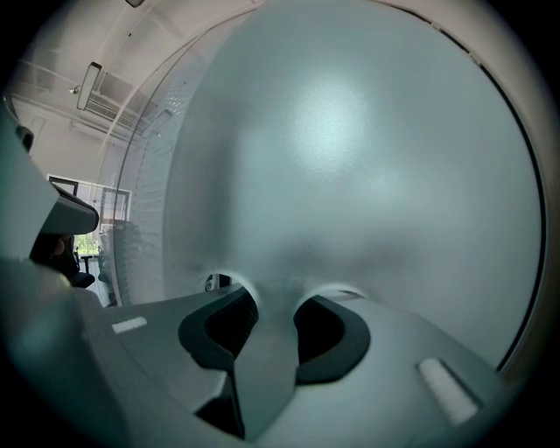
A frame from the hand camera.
pixel 202,124 camera distance	12.0 cm
pixel 192,123 distance from lens	12.2 cm
pixel 175,202 depth (from camera)	12.4 cm
pixel 189,213 observed depth	12.0 cm
pixel 202,124 to pixel 192,123 straight line	1.8 cm
